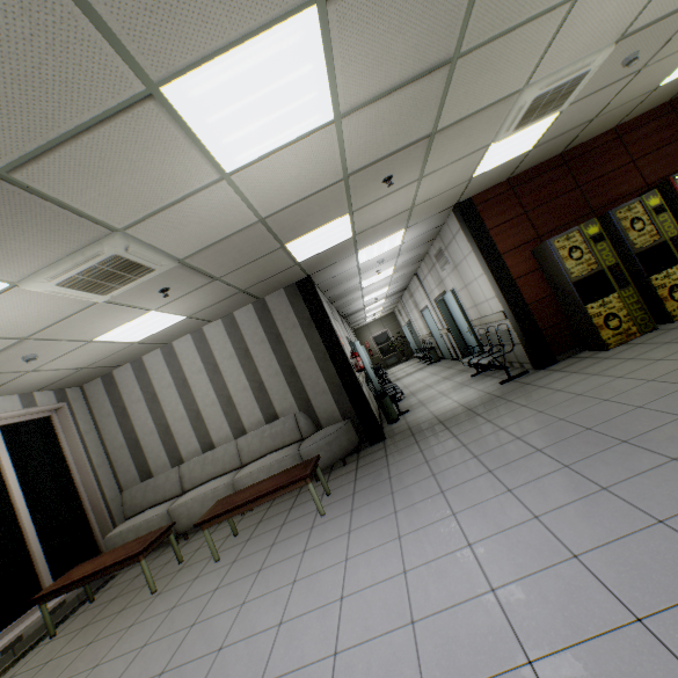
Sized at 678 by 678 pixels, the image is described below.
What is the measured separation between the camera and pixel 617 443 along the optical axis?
3.12 metres

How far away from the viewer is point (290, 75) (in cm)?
226

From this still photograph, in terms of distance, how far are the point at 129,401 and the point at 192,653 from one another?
528 cm

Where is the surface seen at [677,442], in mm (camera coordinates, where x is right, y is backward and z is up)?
(2452, -2769, -743)

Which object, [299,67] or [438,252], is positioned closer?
[299,67]

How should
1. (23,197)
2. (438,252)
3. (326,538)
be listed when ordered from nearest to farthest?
(23,197), (326,538), (438,252)

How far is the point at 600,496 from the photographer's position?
256 cm

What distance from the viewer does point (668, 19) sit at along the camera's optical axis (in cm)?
371

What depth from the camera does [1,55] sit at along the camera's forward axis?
1483mm

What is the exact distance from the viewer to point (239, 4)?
1.72 m

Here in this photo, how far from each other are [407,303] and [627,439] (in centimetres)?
1471

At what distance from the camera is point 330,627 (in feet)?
8.19

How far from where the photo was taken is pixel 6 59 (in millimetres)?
1506

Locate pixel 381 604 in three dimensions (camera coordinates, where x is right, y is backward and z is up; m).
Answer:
(0.28, -2.49, -1.73)

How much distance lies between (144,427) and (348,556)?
5.39 m

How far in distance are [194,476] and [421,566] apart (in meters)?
5.25

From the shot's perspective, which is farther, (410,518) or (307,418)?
(307,418)

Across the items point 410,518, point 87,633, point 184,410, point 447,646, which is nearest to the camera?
point 447,646

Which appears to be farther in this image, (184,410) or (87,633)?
(184,410)

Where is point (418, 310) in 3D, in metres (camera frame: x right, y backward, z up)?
(3.30, -15.45, 1.23)

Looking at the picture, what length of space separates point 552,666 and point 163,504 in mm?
6403

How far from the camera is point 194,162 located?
2619 millimetres

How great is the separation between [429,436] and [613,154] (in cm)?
592
